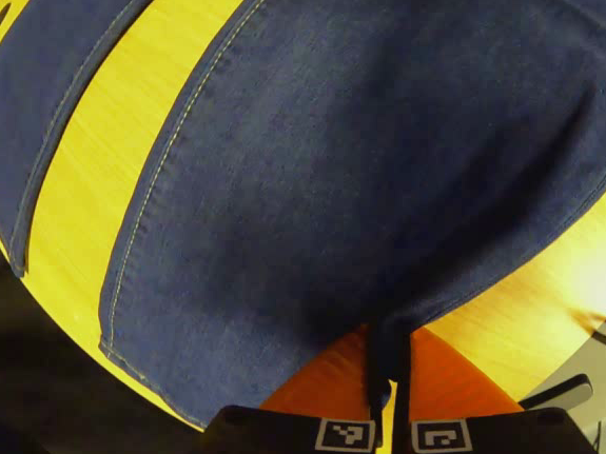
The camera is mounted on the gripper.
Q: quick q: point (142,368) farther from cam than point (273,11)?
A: Yes.
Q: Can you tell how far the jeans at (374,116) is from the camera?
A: Approx. 124 mm.
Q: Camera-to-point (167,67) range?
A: Approx. 148 mm.
